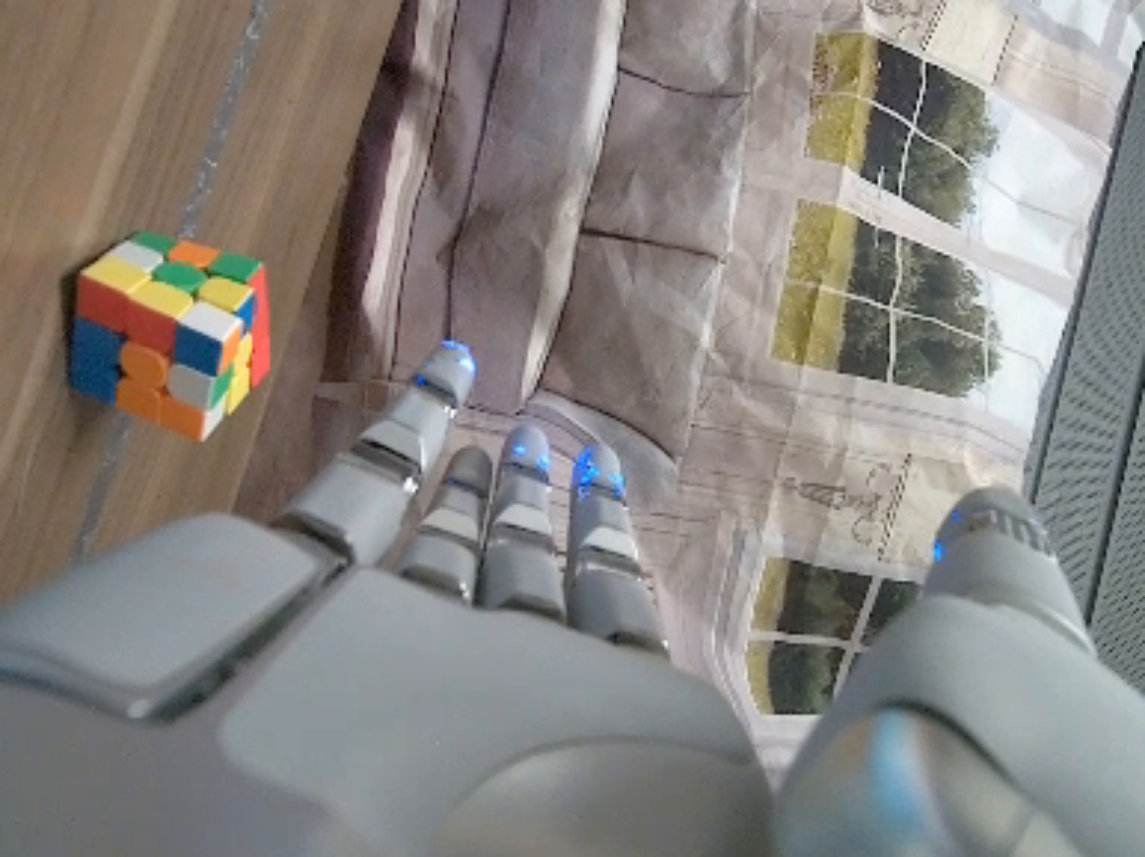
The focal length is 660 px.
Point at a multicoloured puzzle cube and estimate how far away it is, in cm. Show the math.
Pixel: (173, 295)
Edges: (144, 417), (197, 245)
Size in pixels = √((197 − 144)² + (417 − 245)²) = 180 px
Actual size ≈ 7.3 cm
Depth = focal length × actual size ÷ size in pixels = 660 × 7.3 ÷ 180 = 26.8 cm
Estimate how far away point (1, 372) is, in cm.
23.5
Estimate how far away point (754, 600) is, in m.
0.72
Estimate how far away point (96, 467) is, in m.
0.32
